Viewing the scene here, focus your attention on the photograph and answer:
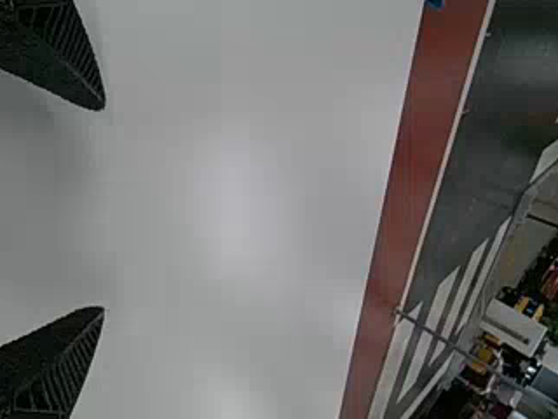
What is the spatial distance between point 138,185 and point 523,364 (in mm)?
9361

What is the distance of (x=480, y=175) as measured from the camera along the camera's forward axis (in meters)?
3.759

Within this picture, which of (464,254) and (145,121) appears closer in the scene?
(145,121)

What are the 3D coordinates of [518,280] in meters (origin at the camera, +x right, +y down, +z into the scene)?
(5.104, 1.510, 8.330)

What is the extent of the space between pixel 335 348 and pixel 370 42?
423 millimetres

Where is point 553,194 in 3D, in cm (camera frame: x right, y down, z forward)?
(518.4, -28.2, 740.9)

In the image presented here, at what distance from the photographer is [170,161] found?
0.235 metres

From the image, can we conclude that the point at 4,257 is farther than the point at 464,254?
No

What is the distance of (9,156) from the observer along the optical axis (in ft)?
0.554

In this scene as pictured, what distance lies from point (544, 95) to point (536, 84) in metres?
0.595

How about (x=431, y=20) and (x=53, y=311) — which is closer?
(x=53, y=311)

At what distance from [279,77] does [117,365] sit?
0.242 meters

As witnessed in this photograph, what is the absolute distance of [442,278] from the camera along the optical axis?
4.282 m

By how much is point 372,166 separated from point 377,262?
2487 mm

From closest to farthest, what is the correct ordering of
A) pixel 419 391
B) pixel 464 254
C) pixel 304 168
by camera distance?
pixel 304 168 < pixel 464 254 < pixel 419 391

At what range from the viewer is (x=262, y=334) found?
401 mm

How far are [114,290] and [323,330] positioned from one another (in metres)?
0.336

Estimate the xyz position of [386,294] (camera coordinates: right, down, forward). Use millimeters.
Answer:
(883, 702, 3191)

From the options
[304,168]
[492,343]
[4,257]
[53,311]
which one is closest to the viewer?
[4,257]

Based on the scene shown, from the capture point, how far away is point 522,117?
402.2 centimetres

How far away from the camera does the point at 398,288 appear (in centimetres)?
337.2

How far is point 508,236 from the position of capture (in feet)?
20.316

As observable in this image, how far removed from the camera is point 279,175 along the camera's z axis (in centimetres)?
31.7
